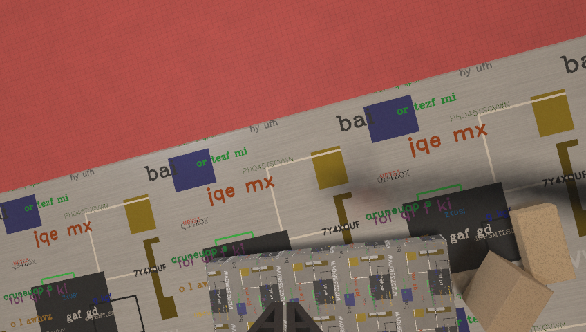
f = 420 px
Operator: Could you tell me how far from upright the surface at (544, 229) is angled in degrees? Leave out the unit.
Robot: 90
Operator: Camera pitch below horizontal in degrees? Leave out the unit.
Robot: 81
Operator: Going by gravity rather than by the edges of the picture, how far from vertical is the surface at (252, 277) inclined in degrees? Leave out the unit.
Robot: 90
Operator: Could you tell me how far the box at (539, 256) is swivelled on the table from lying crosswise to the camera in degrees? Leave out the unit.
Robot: 75
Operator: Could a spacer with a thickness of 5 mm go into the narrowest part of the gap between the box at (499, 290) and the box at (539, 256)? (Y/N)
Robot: Y
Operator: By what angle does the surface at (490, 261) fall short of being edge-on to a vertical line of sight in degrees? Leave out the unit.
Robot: 0
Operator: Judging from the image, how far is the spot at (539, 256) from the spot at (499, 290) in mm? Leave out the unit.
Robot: 66
